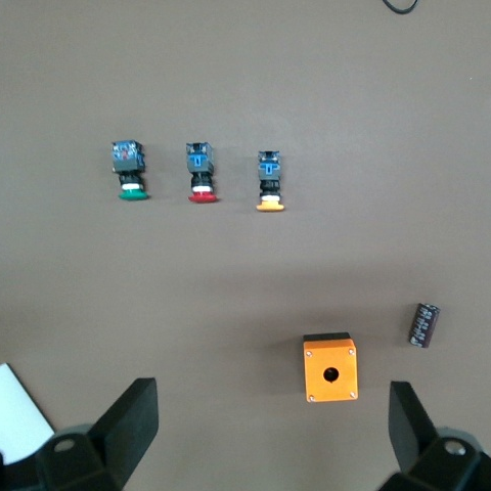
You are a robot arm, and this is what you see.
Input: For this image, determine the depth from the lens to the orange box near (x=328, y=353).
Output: 55 cm
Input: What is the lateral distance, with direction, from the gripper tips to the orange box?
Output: 5 cm right
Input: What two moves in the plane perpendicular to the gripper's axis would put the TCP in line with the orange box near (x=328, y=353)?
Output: 5 cm right, 13 cm down
